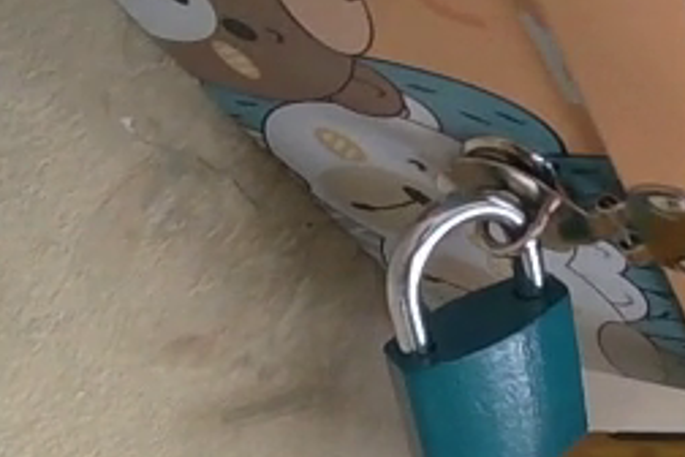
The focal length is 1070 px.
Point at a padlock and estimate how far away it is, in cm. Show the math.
Pixel: (482, 368)
Endpoints: (393, 371), (571, 324)
Span in pixels = √((571 - 393)² + (371 - 324)²) = 184 px
True span ≈ 2.5 cm
Distance from the camera = focal length × true span / span in pixels = 1070 × 2.5 / 184 = 14.5 cm
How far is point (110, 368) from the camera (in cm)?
13.2
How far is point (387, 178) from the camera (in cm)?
14.7
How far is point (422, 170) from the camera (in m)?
0.141
